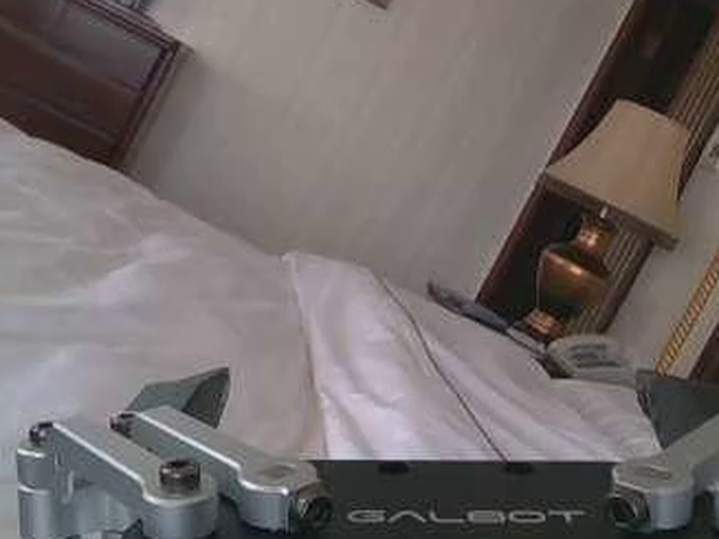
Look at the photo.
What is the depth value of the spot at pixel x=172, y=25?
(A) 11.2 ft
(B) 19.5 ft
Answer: A
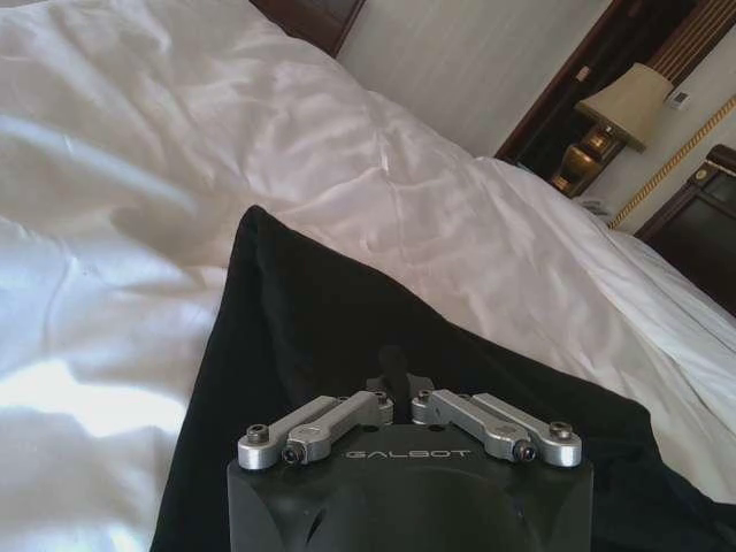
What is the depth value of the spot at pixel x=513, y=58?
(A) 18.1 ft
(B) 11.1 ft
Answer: B
